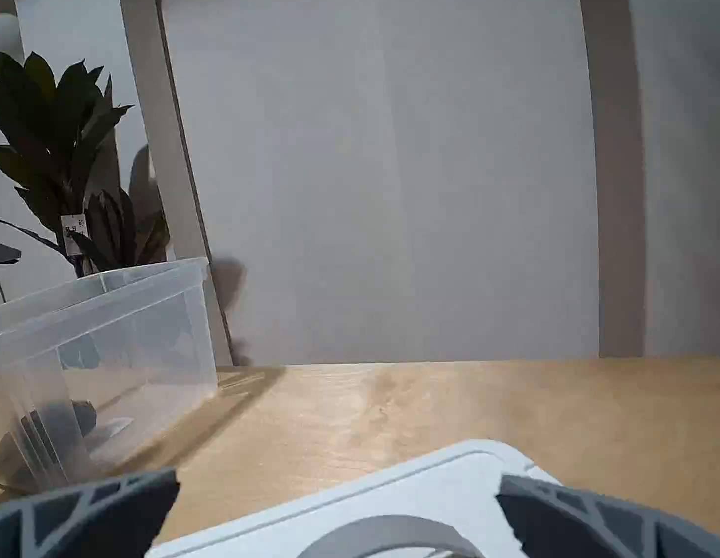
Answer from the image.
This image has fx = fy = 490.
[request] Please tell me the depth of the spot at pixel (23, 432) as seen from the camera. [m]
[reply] 0.3 metres.
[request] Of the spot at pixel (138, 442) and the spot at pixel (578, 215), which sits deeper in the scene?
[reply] The spot at pixel (578, 215).
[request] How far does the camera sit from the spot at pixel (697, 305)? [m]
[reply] 1.4 metres.
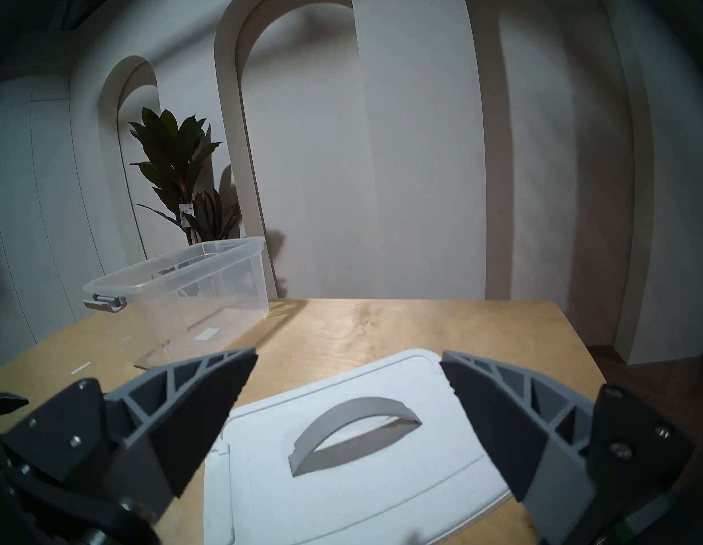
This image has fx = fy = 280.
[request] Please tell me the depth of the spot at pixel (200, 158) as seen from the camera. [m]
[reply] 1.3 metres.
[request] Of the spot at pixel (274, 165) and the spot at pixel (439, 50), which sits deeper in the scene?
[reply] The spot at pixel (274, 165).
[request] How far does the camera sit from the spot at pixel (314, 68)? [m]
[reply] 1.4 metres.
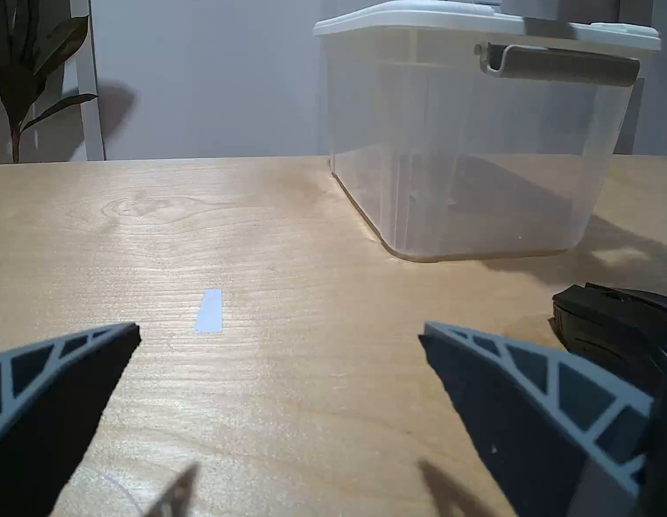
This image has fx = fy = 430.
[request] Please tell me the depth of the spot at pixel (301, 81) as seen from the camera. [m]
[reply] 1.5 metres.
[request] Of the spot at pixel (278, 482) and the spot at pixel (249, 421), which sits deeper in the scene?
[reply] The spot at pixel (249, 421).
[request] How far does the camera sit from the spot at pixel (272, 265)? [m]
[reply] 0.3 metres.
